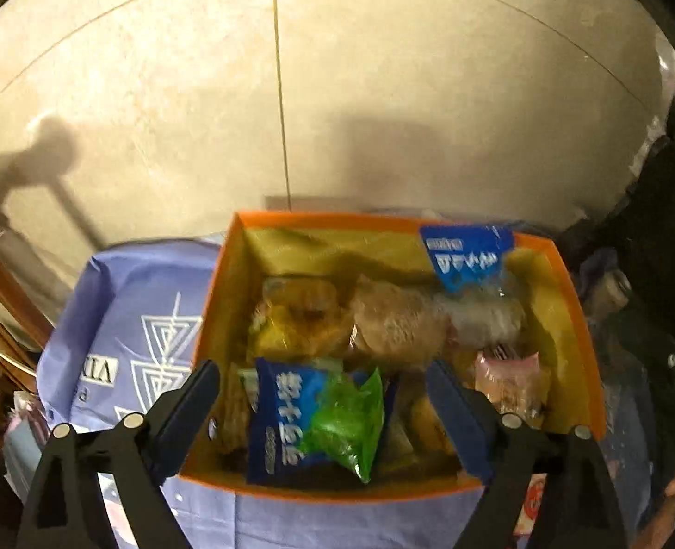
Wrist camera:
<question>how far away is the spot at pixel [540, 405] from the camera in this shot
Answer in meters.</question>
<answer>Roughly 0.178 m.</answer>
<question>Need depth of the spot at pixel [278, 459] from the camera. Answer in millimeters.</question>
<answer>Roughly 153 mm.</answer>
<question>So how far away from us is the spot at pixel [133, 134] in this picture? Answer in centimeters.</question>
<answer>Roughly 20.3 cm.</answer>
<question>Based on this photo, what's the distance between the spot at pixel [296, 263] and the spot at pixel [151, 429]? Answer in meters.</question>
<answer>Roughly 0.244 m.</answer>
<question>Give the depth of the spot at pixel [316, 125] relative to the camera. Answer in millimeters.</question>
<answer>Roughly 243 mm.</answer>
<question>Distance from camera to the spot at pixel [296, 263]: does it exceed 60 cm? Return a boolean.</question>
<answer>False</answer>
